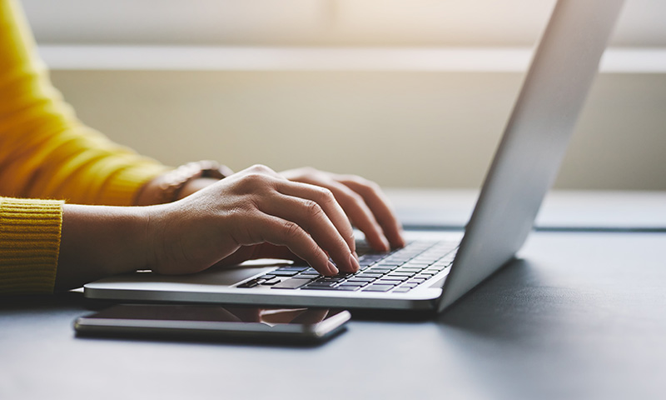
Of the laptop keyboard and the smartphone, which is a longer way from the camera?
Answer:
laptop keyboard
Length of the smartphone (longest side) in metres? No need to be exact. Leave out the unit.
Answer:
0.13
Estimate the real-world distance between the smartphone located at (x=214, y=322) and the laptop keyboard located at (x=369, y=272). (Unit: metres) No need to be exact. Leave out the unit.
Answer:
0.13
